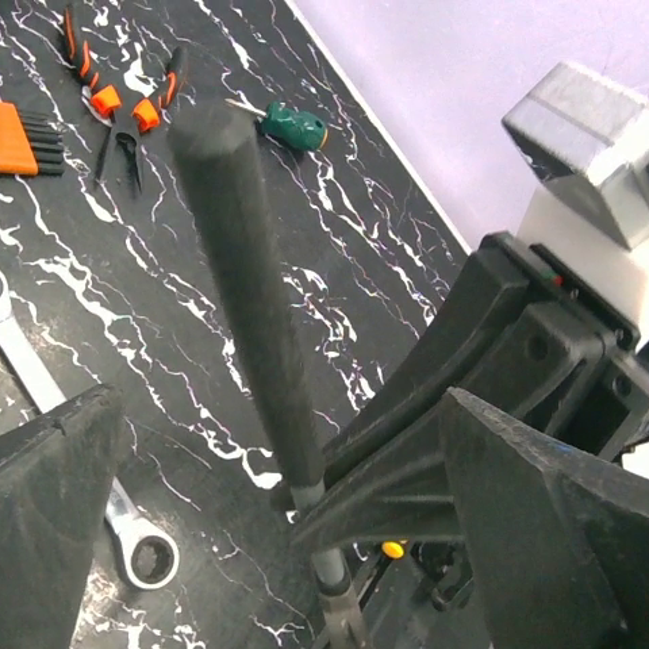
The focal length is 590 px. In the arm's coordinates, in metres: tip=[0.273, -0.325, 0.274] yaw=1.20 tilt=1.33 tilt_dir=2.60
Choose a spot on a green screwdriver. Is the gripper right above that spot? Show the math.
Green screwdriver: pixel (288, 125)
Spot straight below the gripper: (279, 399)
Offset right in the picture ≈ 0.159 m
Offset up in the picture ≈ 0.340 m
Picture right, in the arm's axes = (cos(yaw), sin(yaw)) = (cos(1.20), sin(1.20)) = (0.362, 0.932)
Picture up, in the arm's axes = (-sin(yaw), cos(yaw)) = (-0.932, 0.362)
Move = offset right × picture right + offset up × picture up = 0.159 × (0.362, 0.932) + 0.340 × (-0.932, 0.362) = (-0.259, 0.271) m
New position = tip + move = (0.273, -0.325) + (-0.259, 0.271) = (0.014, -0.054) m
Length of the move = √((-0.259)² + 0.271²) = 0.375 m
Lined up (within 0.02 m)? 0.375 ≥ 0.02, so no
